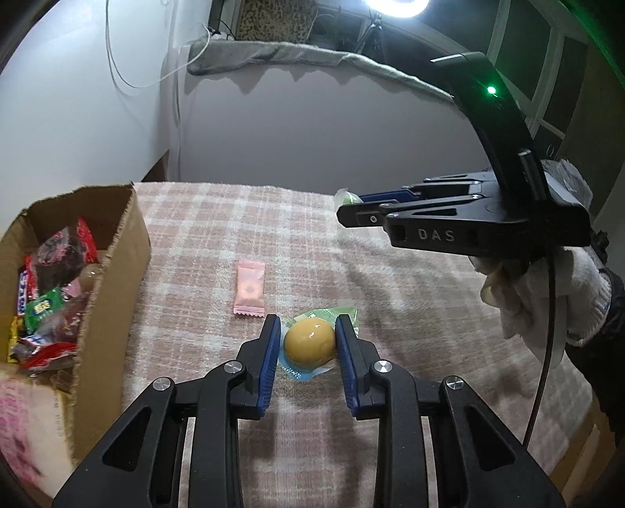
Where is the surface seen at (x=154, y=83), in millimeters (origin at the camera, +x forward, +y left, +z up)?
(370, 370, 428)

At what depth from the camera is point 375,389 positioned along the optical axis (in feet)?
0.237

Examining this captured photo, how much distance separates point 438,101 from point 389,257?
2.101 feet

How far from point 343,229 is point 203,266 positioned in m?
0.143

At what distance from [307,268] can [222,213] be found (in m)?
0.104

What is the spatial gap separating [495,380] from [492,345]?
0.128ft

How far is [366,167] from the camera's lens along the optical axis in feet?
2.294

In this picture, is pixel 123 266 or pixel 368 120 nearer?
pixel 123 266

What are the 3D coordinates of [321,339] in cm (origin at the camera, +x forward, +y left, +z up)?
(11.1, -0.7, -3.8)

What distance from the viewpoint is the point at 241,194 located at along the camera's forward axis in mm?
256

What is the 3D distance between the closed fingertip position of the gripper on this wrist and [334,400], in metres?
0.057

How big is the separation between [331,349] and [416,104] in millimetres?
728

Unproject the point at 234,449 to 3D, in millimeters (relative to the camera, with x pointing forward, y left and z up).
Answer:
(48, 20, -51)

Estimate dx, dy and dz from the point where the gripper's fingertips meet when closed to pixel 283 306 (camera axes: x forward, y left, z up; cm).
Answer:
(4.5, 1.8, 0.0)

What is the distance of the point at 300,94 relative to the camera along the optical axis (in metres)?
0.522

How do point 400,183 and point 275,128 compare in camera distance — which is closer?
point 275,128

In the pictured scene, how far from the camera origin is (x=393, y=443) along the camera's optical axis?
0.149 feet

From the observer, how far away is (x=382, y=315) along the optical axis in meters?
0.186

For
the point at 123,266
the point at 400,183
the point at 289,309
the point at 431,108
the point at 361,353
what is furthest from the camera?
the point at 400,183

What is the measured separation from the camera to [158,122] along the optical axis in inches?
18.40

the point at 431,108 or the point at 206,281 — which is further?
the point at 431,108

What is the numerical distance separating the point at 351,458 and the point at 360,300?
0.402 ft

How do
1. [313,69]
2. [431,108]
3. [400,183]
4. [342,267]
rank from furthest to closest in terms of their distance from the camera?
1. [400,183]
2. [431,108]
3. [313,69]
4. [342,267]

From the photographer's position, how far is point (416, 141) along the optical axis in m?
0.636

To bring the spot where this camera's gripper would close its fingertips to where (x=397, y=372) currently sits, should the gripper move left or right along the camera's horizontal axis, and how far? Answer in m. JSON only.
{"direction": "right", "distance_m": 0.032}

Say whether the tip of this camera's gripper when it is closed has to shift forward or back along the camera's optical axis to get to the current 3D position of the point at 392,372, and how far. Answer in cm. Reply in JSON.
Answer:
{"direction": "back", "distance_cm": 5.7}

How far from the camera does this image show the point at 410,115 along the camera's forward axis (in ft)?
1.876
